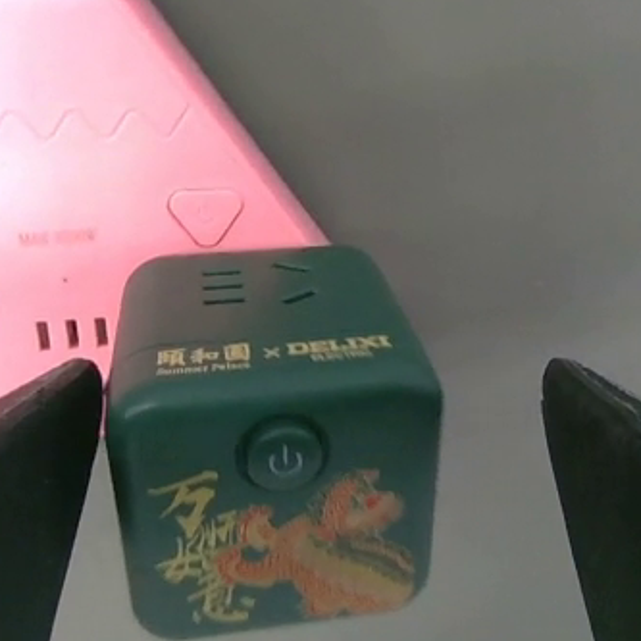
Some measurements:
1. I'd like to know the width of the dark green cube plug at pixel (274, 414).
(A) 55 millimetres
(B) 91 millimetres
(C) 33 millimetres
(A) 55 millimetres
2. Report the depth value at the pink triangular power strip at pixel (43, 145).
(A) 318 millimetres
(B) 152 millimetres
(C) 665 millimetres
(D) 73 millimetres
(B) 152 millimetres
